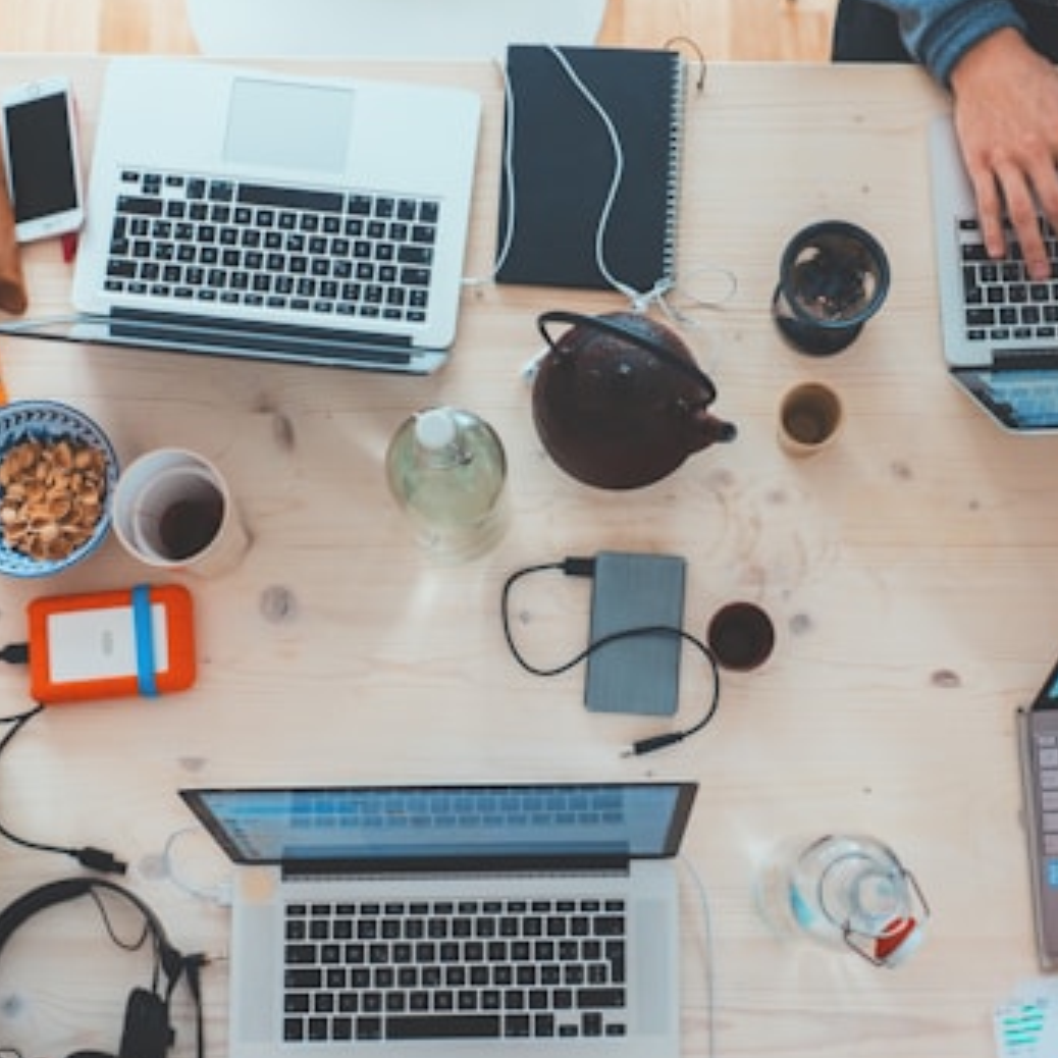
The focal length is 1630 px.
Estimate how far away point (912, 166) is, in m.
1.397
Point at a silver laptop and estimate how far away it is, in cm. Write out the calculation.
Position in the image: (451, 986)
Opposite edges: (236, 986), (677, 980)
Size in pixels = sqrt((677 - 236)^2 + (986 - 980)^2) = 441 px
Physical size: about 34.3 cm
Distance = focal length * physical size / size in pixels = 1630 * 34.3 / 441 = 126.8 cm
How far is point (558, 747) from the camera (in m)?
1.315
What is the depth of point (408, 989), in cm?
126.9
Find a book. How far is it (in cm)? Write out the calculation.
Position in the image: (588, 169)
Opposite edges: (582, 285), (600, 47)
Size in pixels = sqrt((600 - 582)^2 + (285 - 47)^2) = 239 px
Physical size: about 20.3 cm
Distance = focal length * physical size / size in pixels = 1630 * 20.3 / 239 = 138.4 cm
